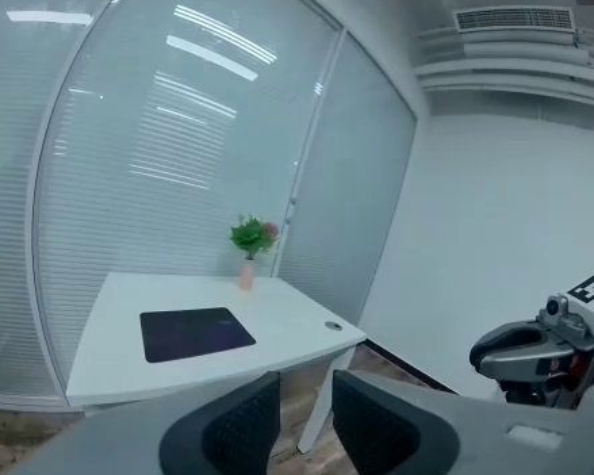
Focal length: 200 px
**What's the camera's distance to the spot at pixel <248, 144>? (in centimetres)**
96

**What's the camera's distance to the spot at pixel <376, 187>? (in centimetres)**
163

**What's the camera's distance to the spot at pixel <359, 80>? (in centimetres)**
128

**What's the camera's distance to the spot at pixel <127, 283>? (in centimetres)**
63

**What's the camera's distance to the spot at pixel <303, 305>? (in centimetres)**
85

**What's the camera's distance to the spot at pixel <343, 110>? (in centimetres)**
125

